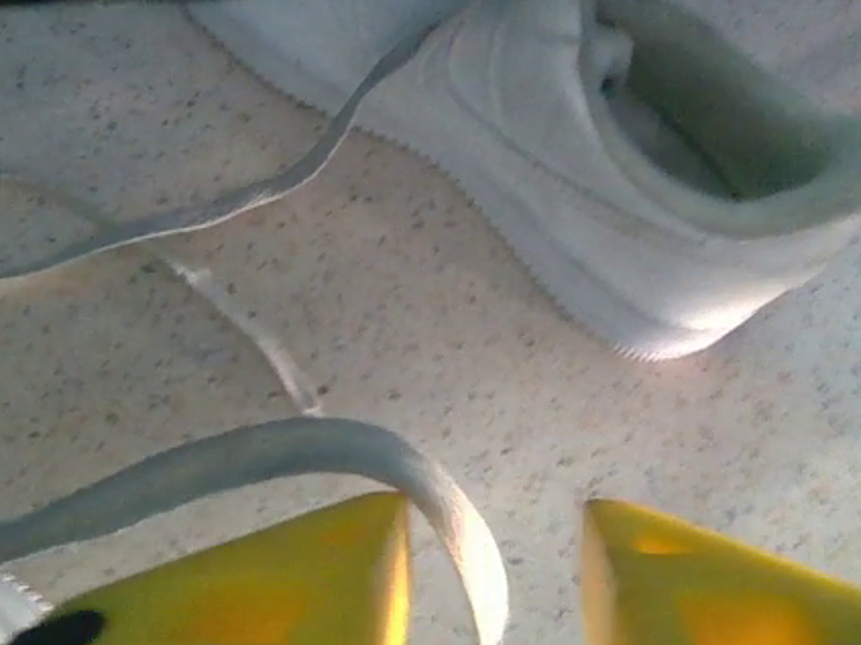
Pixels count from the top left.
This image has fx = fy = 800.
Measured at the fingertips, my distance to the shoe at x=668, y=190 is 5.7 inches.
